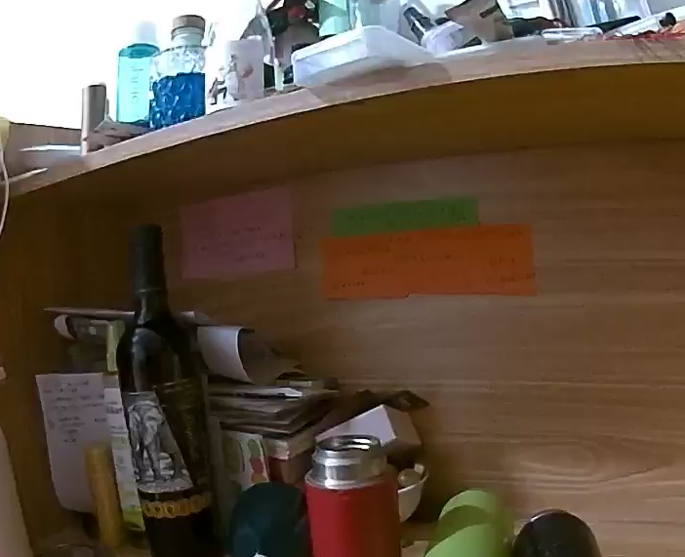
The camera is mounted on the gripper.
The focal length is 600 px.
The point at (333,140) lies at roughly forty-six centimetres from the camera.
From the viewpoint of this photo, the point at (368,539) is thirty-six centimetres away.
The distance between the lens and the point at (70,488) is fifty-six centimetres.
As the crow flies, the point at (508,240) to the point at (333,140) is nineteen centimetres.
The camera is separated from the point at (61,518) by fifty-seven centimetres.
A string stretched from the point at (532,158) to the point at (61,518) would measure sixty centimetres.
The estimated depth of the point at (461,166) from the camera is fifty-five centimetres.
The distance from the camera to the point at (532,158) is fifty-two centimetres.
